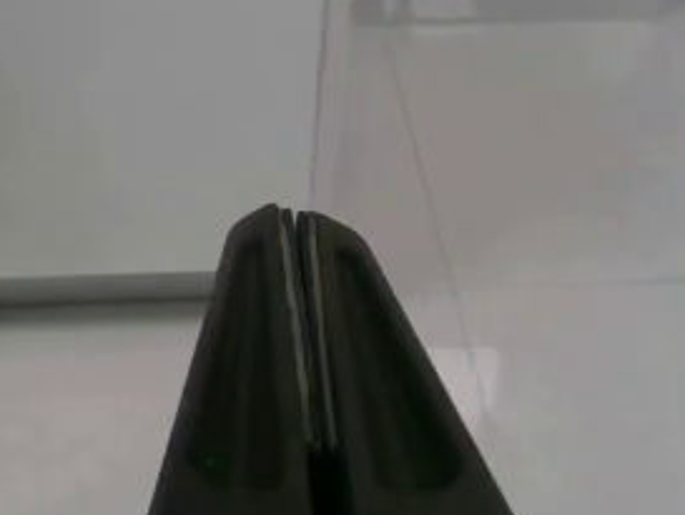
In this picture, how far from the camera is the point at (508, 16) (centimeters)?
137.8 centimeters
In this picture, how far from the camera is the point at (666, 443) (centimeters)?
88.6 centimeters
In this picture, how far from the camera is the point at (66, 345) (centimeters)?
86.4 centimeters
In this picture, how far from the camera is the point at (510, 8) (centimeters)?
137.0 centimeters
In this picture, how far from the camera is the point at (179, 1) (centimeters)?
59.0 centimeters
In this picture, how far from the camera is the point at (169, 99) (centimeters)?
65.7 centimeters
